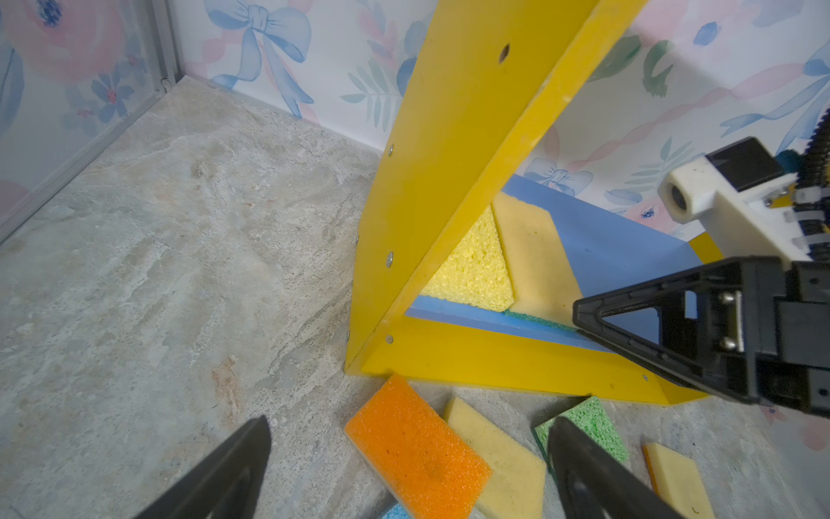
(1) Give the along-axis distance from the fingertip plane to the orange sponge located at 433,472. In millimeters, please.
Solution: 84 millimeters
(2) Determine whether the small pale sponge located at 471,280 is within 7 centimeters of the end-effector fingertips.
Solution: no
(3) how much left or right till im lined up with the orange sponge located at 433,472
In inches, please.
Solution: right: 0.9 inches
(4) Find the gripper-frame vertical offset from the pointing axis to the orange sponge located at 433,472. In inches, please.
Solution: down: 6.5 inches
